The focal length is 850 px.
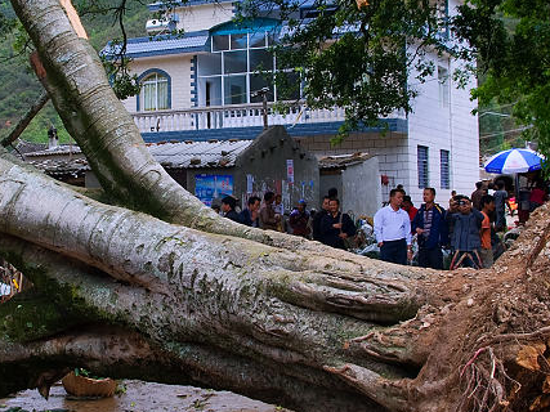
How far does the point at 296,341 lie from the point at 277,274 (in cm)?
32

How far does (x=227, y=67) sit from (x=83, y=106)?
66.8 feet

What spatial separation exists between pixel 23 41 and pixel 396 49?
4651mm

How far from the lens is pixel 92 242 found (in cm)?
425

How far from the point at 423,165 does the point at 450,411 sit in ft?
72.4

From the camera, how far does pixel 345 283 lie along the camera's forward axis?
367cm

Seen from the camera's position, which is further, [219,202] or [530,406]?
[219,202]

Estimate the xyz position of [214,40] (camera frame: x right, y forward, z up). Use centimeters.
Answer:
(-176, 2420, 477)

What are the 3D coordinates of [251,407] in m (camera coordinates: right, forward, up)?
(-0.20, 7.00, -1.65)

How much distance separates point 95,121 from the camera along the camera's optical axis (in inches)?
190

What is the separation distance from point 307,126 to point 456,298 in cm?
1996

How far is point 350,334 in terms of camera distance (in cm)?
362

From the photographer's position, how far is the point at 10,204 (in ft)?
14.4

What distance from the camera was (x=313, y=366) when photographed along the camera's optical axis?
3.73 meters

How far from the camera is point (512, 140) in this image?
44.7 meters

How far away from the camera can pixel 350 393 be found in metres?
3.74

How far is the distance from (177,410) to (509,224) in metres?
11.5

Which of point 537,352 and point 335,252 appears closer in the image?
point 537,352

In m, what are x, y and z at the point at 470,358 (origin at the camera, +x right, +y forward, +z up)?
(0.67, 3.02, -0.53)

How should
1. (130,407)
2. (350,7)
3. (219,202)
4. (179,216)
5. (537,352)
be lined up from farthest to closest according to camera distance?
(219,202) > (350,7) > (130,407) > (179,216) > (537,352)

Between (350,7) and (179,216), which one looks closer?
(179,216)

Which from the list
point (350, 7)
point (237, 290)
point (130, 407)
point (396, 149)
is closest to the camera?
point (237, 290)

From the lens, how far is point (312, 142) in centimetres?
2377
